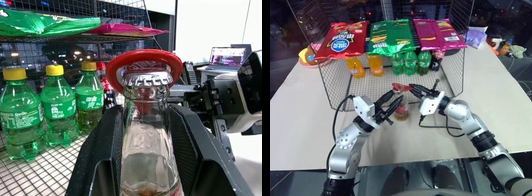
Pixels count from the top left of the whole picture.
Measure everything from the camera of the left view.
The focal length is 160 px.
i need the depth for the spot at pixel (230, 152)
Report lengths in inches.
~5.5 in
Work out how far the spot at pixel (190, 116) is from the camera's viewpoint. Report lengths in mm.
~82 mm
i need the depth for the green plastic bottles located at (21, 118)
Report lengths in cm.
~25.9 cm
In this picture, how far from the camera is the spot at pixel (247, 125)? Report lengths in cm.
~15.2 cm
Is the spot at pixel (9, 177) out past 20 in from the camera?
no
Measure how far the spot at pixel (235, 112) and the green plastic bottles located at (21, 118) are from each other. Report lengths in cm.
~29.7 cm
